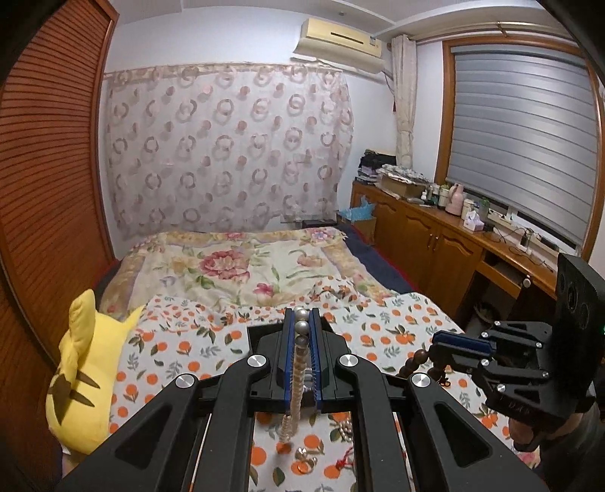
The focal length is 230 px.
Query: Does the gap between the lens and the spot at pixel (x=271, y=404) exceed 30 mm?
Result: Yes
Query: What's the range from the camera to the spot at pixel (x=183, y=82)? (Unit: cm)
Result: 133.5
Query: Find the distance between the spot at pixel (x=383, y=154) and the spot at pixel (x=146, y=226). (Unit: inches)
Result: 92.2
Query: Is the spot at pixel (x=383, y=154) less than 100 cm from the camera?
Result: No
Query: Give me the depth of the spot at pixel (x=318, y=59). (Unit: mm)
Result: 1572
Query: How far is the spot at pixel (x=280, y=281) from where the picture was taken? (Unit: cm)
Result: 104.3
